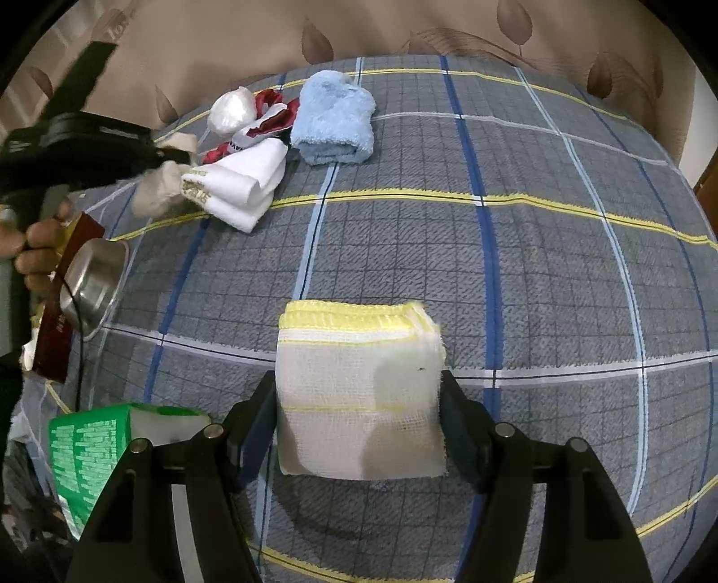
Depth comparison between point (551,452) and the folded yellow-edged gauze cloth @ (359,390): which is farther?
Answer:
folded yellow-edged gauze cloth @ (359,390)
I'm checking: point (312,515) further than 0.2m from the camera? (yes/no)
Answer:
no
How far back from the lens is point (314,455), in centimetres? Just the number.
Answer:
9.5
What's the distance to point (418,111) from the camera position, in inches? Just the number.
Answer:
8.1
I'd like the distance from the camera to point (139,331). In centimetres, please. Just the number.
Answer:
16.9
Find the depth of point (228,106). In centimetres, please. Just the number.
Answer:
17.1
